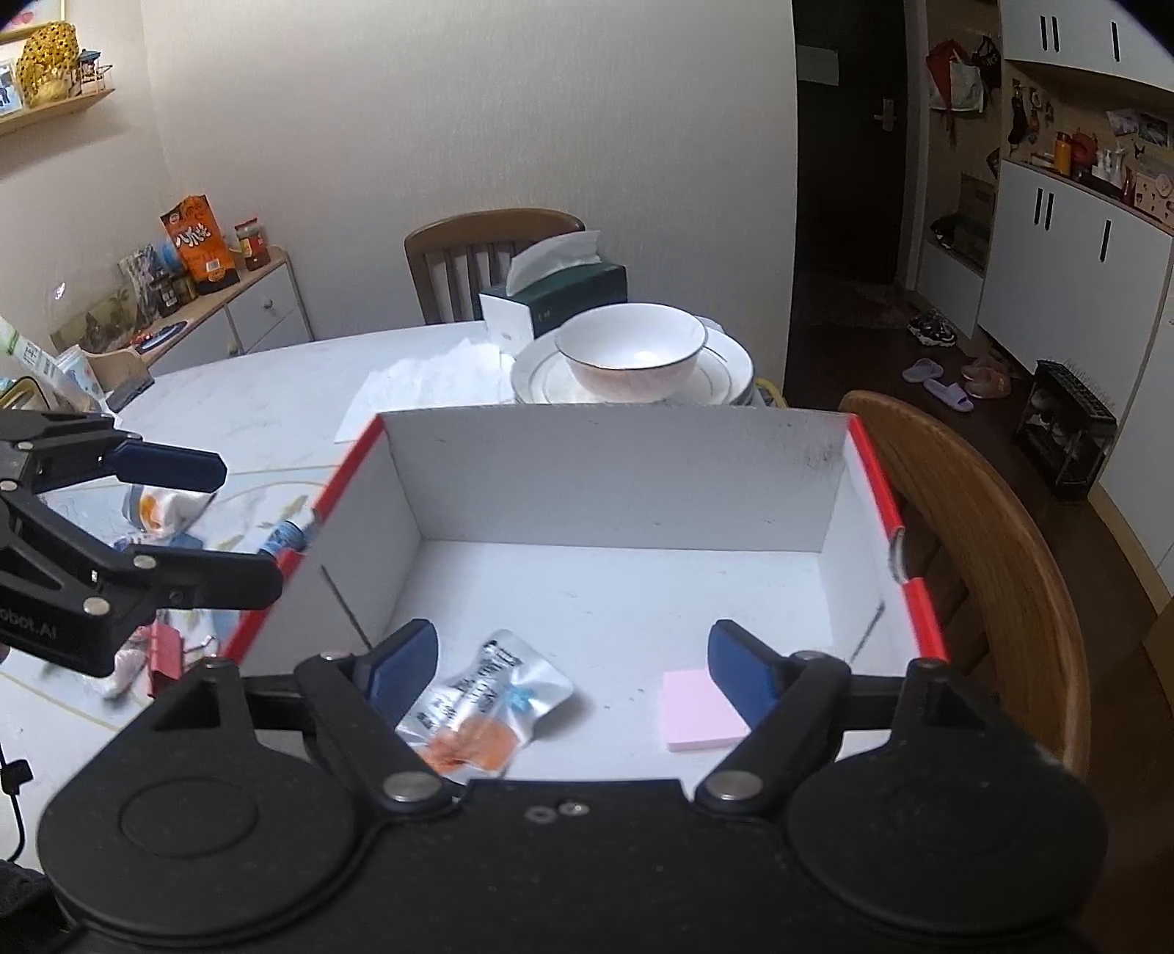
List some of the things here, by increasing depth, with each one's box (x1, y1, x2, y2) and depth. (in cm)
pink sticky note pad: [661, 669, 748, 751]; 25.2 cm
clear plastic snack packet: [397, 630, 574, 783]; 25.3 cm
wooden chair: [840, 391, 1090, 775]; 28.8 cm
white cardboard box: [227, 405, 944, 792]; 35.3 cm
white bowl: [555, 303, 708, 403]; 43.3 cm
white plate: [511, 329, 754, 405]; 43.7 cm
green tissue box: [480, 263, 628, 355]; 52.2 cm
orange snack bag: [161, 195, 239, 294]; 94.4 cm
white cabinet: [150, 309, 239, 377]; 95.7 cm
glass jar: [235, 217, 271, 271]; 110.3 cm
white cabinet: [228, 266, 300, 352]; 111.6 cm
wooden chair: [404, 208, 584, 324]; 115.6 cm
white cabinet: [250, 312, 312, 353]; 126.1 cm
purple slipper: [923, 379, 974, 413]; 172.4 cm
purple slipper: [902, 357, 944, 384]; 189.6 cm
white cabinet: [916, 241, 983, 337]; 206.5 cm

